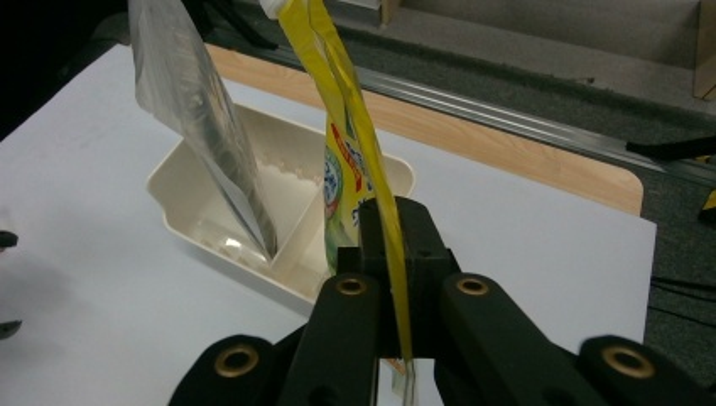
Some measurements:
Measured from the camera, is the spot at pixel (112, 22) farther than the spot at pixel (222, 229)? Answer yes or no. yes
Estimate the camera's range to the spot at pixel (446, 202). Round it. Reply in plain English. The distance between the camera and the spot at pixel (446, 202) comes out to 0.4 metres.
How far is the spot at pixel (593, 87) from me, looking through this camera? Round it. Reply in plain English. In camera coordinates, the spot at pixel (593, 87) has a depth of 1.3 metres.
